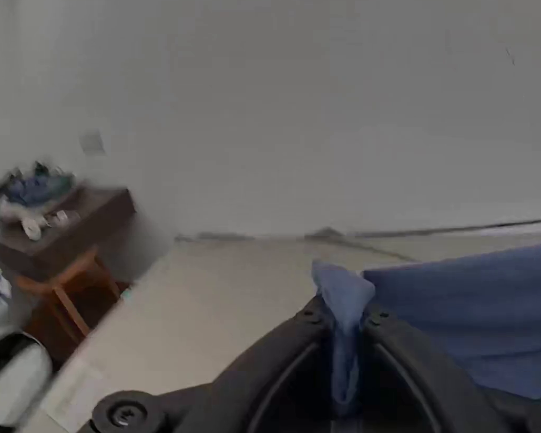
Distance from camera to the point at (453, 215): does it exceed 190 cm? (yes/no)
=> no
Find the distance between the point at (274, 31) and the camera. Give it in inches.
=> Close to 33.6 in.
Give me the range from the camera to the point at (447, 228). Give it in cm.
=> Depth: 99.2 cm.
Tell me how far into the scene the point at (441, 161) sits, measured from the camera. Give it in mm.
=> 882 mm.
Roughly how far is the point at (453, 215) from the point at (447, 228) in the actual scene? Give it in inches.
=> Estimated: 2.3 in.
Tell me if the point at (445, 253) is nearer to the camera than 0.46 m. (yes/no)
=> no
